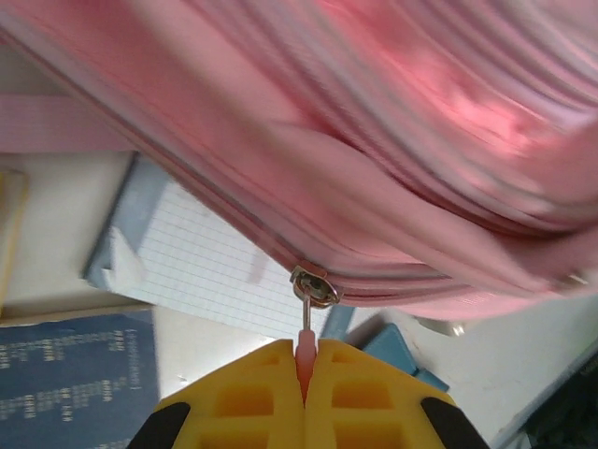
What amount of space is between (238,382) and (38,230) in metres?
0.15

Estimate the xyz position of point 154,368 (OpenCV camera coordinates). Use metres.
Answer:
(-0.074, 0.073, 0.186)

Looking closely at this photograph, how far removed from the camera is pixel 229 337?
0.688 feet

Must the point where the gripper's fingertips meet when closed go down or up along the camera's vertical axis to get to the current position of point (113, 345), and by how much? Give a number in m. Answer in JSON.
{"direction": "down", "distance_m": 0.024}

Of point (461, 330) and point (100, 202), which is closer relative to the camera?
point (100, 202)

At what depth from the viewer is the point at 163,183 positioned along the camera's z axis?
0.587ft

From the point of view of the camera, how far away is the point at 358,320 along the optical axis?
243 mm

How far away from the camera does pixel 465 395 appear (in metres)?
0.29

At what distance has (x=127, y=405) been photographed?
0.18 meters

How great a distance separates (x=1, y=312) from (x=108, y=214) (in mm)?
64

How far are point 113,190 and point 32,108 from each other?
4.9 cm

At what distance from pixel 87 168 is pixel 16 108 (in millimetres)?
38

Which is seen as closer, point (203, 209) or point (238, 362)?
point (238, 362)

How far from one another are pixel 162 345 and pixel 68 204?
0.09 m

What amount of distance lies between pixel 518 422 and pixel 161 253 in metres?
0.33

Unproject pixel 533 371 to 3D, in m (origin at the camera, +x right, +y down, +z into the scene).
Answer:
(0.205, 0.129, 0.318)

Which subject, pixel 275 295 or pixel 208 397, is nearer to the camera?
pixel 208 397

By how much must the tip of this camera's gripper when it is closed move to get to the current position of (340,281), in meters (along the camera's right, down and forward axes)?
(0.010, -0.019, 0.009)

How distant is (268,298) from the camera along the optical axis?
205mm

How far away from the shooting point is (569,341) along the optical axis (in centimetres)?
33.6

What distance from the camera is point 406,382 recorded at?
0.07m

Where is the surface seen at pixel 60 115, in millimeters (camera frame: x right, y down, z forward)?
(-113, -51, 171)

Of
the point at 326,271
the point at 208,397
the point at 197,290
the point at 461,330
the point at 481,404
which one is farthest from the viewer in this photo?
the point at 481,404

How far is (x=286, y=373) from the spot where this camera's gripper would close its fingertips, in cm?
2.1

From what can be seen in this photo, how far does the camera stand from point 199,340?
0.20 m

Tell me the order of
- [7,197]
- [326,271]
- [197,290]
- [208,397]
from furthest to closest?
[197,290] → [7,197] → [326,271] → [208,397]

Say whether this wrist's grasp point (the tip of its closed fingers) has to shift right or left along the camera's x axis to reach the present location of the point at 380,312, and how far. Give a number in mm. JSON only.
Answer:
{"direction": "right", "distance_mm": 54}
